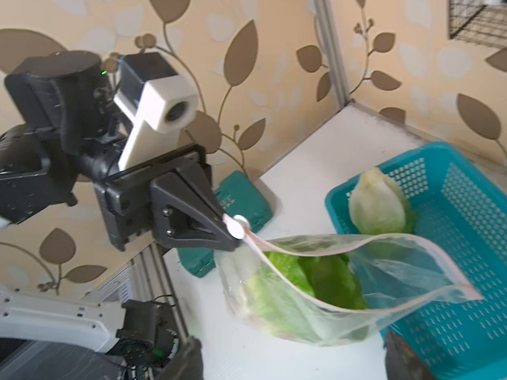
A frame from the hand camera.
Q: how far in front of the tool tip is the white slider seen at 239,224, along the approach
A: ~5.2 inches.
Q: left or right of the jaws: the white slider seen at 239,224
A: Left.
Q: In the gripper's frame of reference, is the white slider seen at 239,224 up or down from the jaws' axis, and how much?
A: Down by 1.4 inches.
